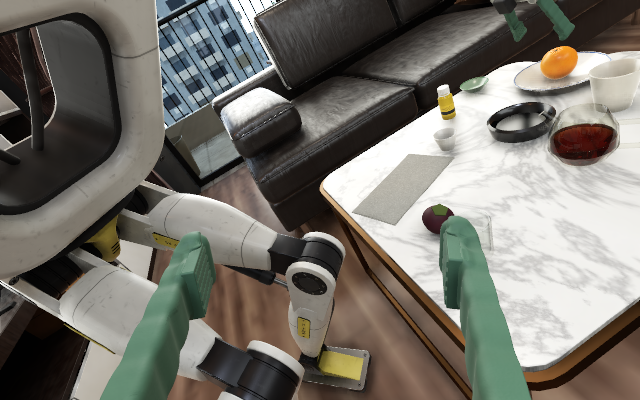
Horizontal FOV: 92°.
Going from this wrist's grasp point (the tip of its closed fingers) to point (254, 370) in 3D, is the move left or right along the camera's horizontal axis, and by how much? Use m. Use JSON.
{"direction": "left", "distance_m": 0.090}

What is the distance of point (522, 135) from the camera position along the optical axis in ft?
2.167

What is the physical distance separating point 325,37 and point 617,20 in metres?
1.452

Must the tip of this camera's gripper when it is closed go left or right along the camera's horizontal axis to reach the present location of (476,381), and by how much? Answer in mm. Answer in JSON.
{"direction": "right", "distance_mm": 40}

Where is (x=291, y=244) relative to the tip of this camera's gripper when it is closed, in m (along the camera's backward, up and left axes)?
(-0.402, -0.055, 0.055)

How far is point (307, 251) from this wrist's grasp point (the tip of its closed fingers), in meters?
0.392

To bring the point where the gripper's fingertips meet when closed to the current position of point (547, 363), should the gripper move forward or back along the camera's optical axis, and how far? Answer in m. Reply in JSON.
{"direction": "forward", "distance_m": 0.187}

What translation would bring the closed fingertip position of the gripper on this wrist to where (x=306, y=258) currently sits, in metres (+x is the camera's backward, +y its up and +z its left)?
(-0.373, -0.076, 0.026)

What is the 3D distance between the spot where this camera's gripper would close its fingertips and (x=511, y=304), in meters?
0.383

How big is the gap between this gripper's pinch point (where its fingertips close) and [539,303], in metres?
0.393

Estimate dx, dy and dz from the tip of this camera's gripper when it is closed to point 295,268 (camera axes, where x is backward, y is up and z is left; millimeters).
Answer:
(-365, -92, 45)

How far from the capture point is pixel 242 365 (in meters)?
0.429

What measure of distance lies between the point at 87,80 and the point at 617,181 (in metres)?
0.841

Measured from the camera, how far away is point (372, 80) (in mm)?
1480

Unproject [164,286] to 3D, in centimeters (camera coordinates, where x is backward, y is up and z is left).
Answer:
(-13.3, -3.7, 6.7)

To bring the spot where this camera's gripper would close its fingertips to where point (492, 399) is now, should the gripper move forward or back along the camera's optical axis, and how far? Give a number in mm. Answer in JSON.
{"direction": "back", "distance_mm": 101}

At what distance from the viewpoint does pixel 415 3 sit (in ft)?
5.795

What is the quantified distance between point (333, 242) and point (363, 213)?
6.33 inches

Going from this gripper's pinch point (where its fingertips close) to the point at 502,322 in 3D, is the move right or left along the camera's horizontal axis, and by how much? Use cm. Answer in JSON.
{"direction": "right", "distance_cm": 5.4}

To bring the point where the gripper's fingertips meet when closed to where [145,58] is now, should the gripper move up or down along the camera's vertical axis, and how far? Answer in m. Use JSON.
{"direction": "up", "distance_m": 0.236}
